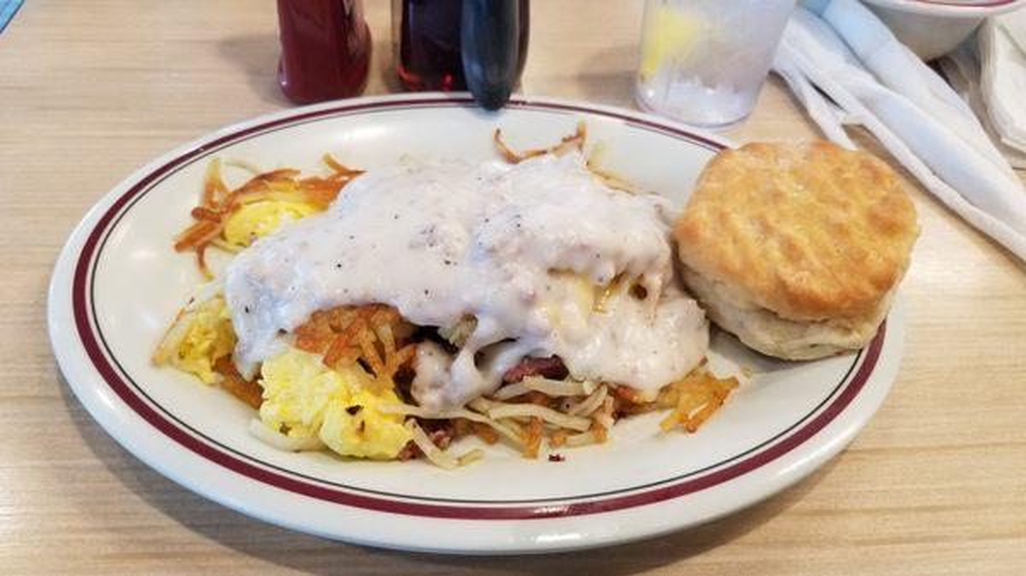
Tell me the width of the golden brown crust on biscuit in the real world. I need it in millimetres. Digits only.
88
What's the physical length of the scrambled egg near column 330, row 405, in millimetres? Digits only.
56
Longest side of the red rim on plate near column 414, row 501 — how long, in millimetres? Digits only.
249
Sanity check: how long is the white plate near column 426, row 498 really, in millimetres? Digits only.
280
